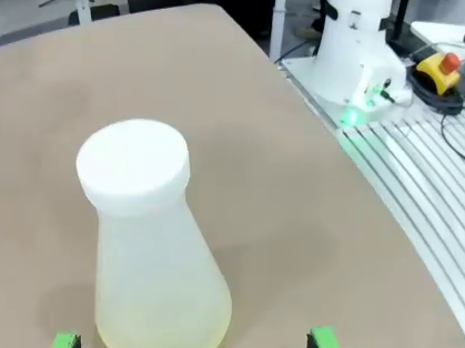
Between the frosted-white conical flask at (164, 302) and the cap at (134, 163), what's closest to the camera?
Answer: The cap.
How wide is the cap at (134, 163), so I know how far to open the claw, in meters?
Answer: 0.049m.
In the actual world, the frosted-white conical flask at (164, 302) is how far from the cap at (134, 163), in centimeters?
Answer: 8.5cm.
